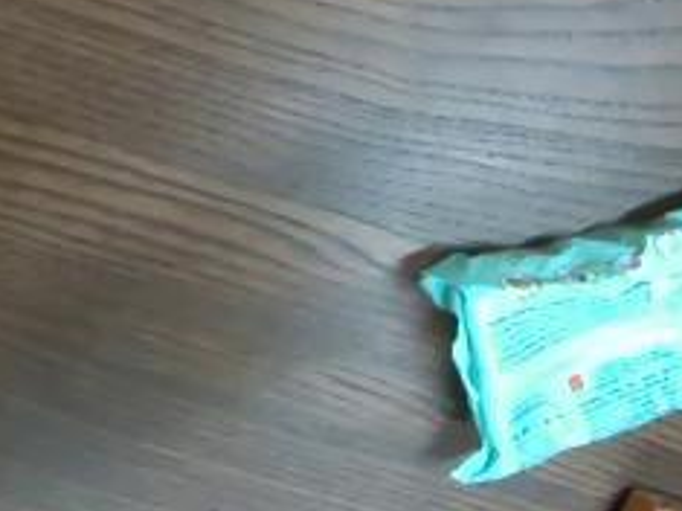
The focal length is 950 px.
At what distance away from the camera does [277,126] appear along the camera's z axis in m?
0.327

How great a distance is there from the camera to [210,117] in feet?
1.061

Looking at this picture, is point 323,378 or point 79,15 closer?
point 79,15

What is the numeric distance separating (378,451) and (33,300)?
13.5 centimetres

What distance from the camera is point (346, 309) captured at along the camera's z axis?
337 mm

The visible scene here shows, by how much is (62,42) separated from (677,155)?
21.9cm

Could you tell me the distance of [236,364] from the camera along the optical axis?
33.4 cm

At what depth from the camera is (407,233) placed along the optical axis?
33.6 centimetres

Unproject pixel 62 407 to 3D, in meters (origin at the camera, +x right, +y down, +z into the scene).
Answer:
(-0.100, 0.054, 0.329)

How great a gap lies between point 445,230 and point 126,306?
116mm

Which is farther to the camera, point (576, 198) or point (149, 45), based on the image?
point (576, 198)

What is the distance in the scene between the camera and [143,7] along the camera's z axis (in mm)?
316

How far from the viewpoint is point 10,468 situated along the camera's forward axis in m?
0.329

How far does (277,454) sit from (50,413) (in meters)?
0.082

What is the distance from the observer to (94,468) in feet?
1.091

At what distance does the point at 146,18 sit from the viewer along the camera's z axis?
0.317m

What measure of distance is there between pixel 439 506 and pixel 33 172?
0.618 ft

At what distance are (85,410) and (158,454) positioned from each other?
30mm

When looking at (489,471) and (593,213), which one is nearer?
(489,471)

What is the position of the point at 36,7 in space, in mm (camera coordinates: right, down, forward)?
(-104, -85, 312)

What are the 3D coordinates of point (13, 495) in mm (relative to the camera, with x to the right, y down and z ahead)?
(-118, 86, 330)
